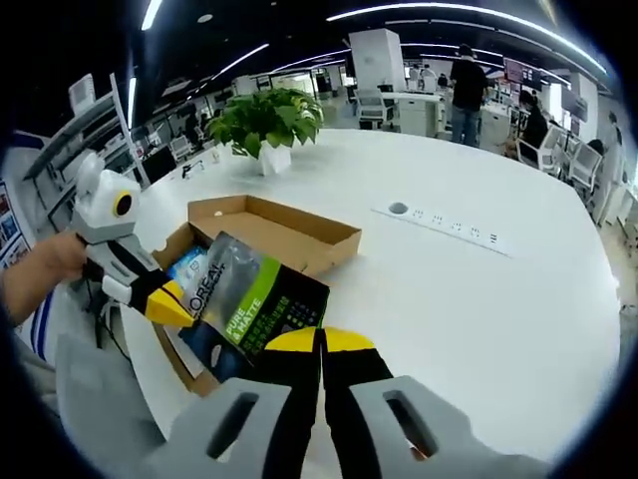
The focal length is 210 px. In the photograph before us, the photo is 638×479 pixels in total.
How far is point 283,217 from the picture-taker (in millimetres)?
407

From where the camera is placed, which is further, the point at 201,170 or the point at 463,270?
the point at 201,170

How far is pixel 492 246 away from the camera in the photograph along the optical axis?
0.287 meters

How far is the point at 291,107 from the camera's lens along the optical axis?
0.511 m

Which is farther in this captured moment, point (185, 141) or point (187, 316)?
point (185, 141)

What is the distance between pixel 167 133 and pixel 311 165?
626.5 centimetres

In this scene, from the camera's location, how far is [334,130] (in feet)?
3.373

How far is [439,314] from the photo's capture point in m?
0.233

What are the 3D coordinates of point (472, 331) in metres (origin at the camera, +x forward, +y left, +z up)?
(0.199, -0.198, -0.124)

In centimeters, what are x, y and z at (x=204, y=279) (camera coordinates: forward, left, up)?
(17.3, 10.8, -4.1)

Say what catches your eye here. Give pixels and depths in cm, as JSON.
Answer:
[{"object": "bare white desk", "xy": [478, 289], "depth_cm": 24.0}, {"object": "open shoe box", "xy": [299, 235], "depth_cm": 37.8}]

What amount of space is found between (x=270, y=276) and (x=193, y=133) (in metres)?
6.597

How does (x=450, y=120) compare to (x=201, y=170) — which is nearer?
(x=201, y=170)

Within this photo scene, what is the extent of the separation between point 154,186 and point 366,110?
2.960 metres

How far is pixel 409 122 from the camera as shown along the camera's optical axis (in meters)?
2.445

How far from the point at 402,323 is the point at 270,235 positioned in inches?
10.24

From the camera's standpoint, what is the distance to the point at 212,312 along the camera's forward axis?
0.157m

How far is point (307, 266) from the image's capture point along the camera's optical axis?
216 millimetres
